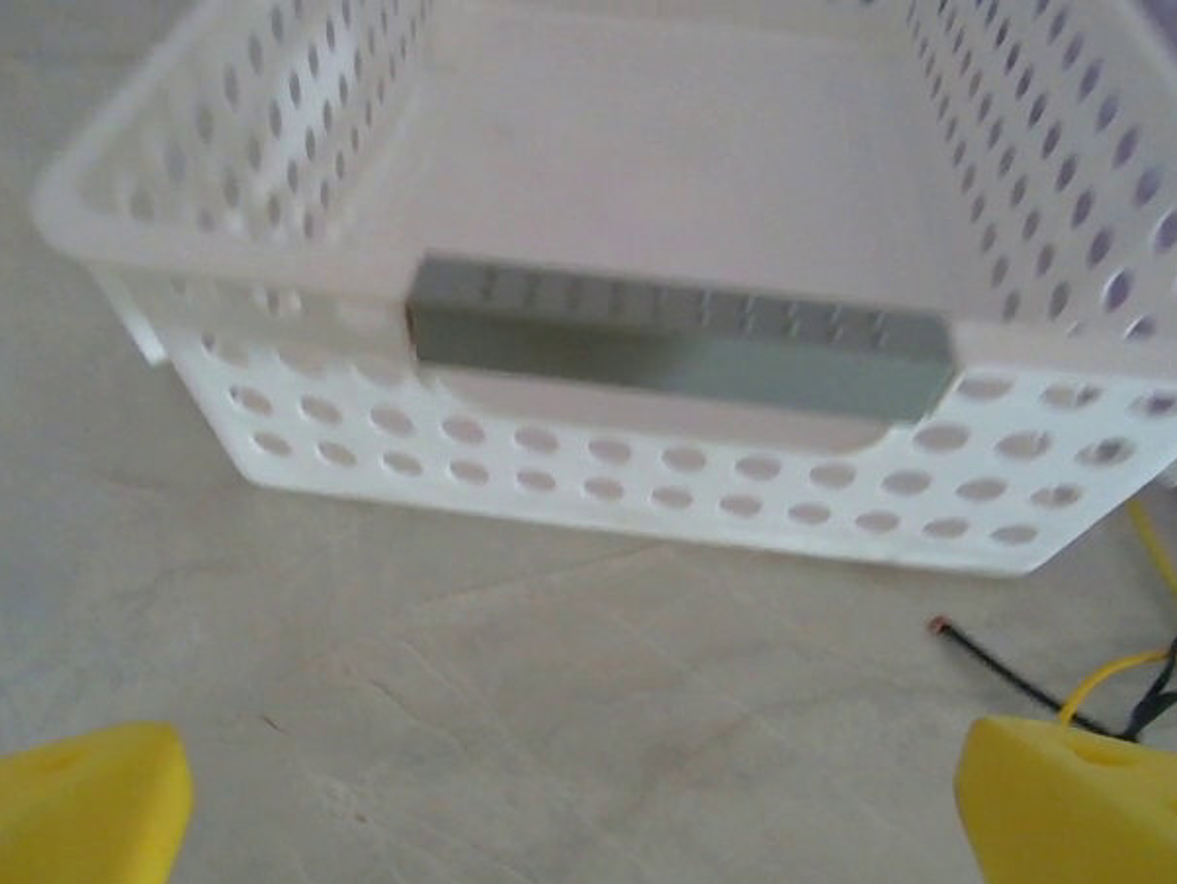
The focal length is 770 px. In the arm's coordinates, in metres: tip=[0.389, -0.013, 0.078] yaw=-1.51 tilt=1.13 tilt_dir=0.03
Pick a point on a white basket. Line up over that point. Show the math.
White basket: at (988, 161)
Going straight down, the gripper lands at: (549, 872)
Offset right in the image ≈ 0.129 m
Offset up in the image ≈ 0.187 m
Image right, in the arm's axes = (cos(yaw), sin(yaw)) = (cos(-1.51), sin(-1.51)) = (0.061, -0.998)
Image up, in the arm's axes = (-sin(yaw), cos(yaw)) = (0.998, 0.061)
Move = offset right × image right + offset up × image up = 0.129 × (0.061, -0.998) + 0.187 × (0.998, 0.061) = (0.194, -0.117) m
Goal = tip + move = (0.389, -0.013) + (0.194, -0.117) = (0.583, -0.130) m
Distance to move = √(0.194² + (-0.117)²) = 0.227 m
Already lined up (within 0.02 m)? 0.227 ≥ 0.02, so no
